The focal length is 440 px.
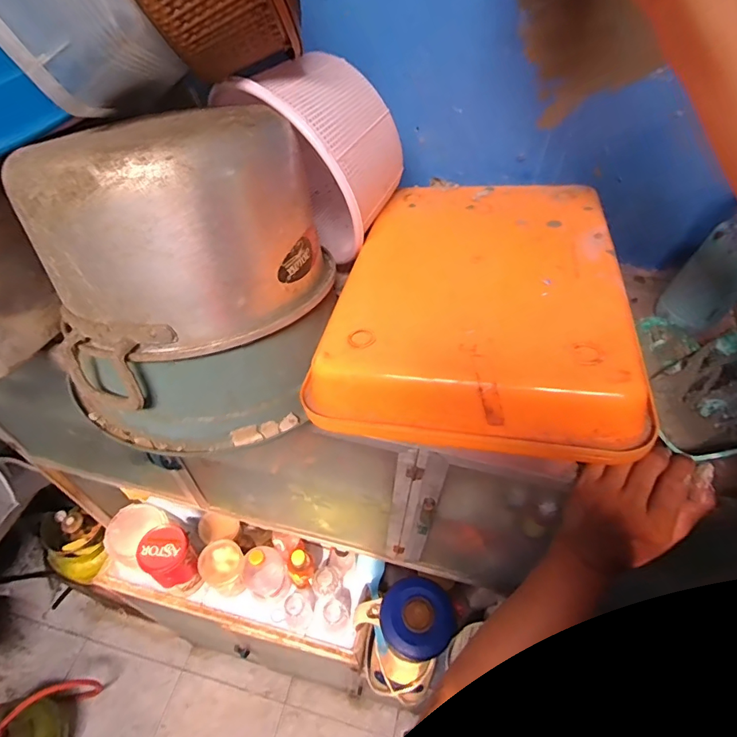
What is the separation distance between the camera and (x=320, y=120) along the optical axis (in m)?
0.390

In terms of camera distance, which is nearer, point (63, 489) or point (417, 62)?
point (417, 62)

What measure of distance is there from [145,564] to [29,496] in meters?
0.880

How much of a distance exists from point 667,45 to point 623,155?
0.214m

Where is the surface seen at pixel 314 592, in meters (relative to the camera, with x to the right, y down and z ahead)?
(-0.122, 0.512, 1.016)

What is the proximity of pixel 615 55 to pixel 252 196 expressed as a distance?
364 millimetres

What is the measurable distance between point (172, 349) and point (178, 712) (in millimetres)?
1871

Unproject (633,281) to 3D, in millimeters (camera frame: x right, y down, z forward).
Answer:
(346, -114, 581)

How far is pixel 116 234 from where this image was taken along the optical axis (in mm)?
303

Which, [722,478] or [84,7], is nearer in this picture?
[84,7]

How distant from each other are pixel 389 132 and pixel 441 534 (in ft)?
1.570

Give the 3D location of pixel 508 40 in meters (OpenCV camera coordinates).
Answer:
(0.138, -0.322, 0.437)

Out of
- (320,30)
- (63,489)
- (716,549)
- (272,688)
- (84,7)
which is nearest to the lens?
(84,7)

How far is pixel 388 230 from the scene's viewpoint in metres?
0.480

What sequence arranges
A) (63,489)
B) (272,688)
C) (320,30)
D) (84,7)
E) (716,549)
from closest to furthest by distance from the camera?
1. (84,7)
2. (716,549)
3. (320,30)
4. (63,489)
5. (272,688)

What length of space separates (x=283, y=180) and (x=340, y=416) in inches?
7.65

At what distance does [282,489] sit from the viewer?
0.609 metres

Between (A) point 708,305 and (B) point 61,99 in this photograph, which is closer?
(B) point 61,99

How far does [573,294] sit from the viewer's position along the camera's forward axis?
0.363 metres

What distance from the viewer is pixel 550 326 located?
1.108 ft

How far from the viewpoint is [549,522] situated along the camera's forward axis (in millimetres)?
483

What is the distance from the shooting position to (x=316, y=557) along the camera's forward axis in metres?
1.045

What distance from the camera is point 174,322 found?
343 mm
